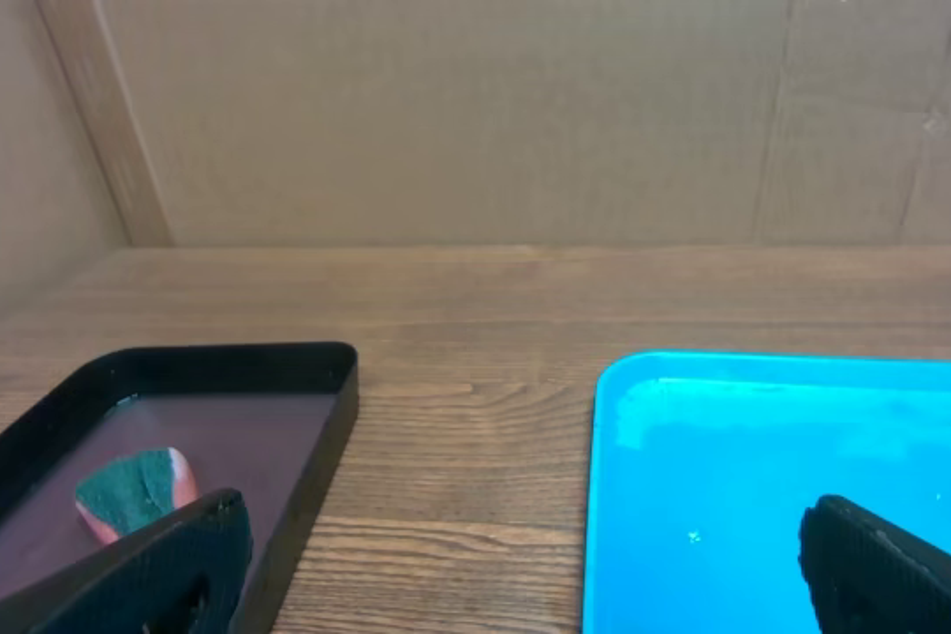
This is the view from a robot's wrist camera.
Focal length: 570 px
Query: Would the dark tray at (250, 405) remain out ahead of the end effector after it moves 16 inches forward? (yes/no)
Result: No.
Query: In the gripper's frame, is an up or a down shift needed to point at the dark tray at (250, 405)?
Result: Down.
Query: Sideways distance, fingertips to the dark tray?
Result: 7.5 inches left.
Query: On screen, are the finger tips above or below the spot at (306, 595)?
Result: Above.
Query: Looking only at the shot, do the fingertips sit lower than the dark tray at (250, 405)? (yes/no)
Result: Yes.
